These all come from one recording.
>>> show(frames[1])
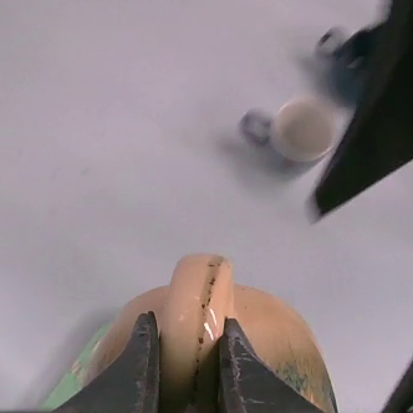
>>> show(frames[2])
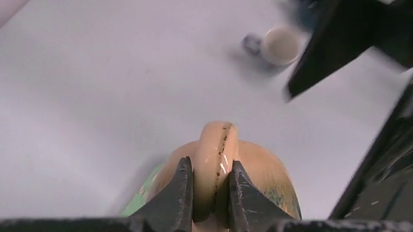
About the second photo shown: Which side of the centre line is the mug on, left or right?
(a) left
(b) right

b

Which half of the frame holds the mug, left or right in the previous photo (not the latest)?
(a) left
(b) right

b

